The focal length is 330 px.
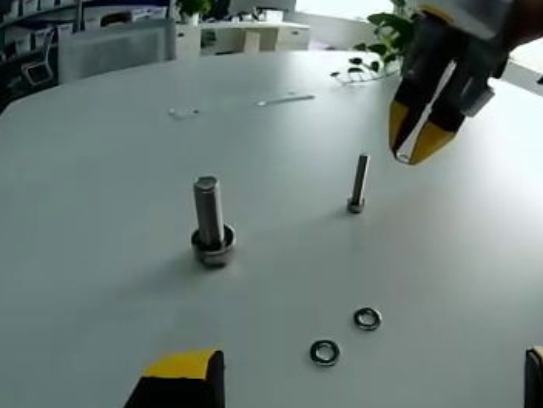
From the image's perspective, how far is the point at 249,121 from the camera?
522 mm

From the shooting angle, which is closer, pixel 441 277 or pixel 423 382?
pixel 423 382

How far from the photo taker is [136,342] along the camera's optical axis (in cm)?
19.2

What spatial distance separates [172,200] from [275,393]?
0.220 m

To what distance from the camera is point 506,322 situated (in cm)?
19.7

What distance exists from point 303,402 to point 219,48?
307.3cm

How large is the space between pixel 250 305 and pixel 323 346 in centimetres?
5.9

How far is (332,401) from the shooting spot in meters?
0.162

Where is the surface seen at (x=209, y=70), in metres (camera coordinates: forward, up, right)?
(0.844, 0.360, -0.189)

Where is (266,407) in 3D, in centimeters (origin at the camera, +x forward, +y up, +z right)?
(16.0, -11.2, -1.0)

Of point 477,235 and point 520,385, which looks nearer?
point 520,385

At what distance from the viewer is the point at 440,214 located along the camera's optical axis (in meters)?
0.323

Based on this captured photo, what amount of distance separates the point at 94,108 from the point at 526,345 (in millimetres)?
763

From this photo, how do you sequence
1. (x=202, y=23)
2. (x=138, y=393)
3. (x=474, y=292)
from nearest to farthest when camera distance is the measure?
(x=138, y=393)
(x=474, y=292)
(x=202, y=23)

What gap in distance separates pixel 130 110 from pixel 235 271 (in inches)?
18.36

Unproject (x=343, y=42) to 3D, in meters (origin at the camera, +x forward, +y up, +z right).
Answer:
(3.658, 2.015, 0.786)

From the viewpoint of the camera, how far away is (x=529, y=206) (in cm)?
34.7

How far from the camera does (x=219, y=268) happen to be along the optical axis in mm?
252

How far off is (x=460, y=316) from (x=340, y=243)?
0.120 metres

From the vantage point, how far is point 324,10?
3.739 meters

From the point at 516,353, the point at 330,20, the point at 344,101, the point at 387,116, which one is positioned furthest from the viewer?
the point at 330,20

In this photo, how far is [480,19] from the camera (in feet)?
0.495

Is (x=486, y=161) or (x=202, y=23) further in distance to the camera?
(x=202, y=23)
